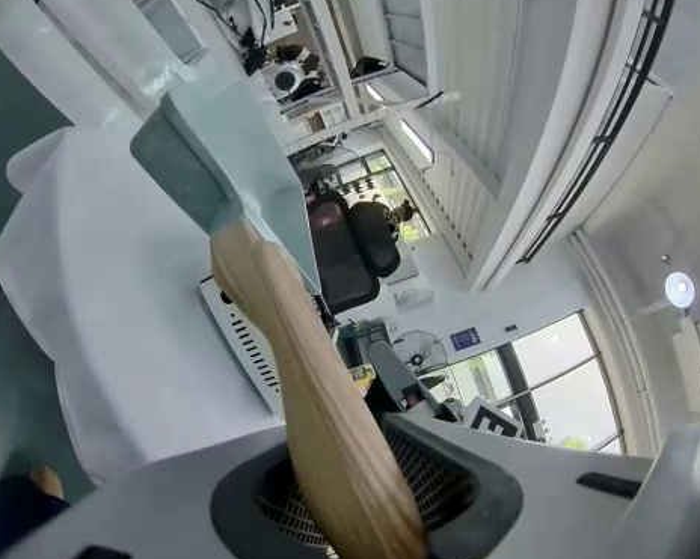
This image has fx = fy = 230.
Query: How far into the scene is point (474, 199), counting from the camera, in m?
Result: Roughly 3.017 m
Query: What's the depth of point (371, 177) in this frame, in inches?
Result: Roughly 205.5 in
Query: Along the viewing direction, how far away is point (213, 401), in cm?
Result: Roughly 25.3 cm
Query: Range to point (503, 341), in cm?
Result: Roughly 331.9 cm
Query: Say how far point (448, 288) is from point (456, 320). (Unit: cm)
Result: Roughly 61.3 cm
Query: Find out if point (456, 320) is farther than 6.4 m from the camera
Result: No
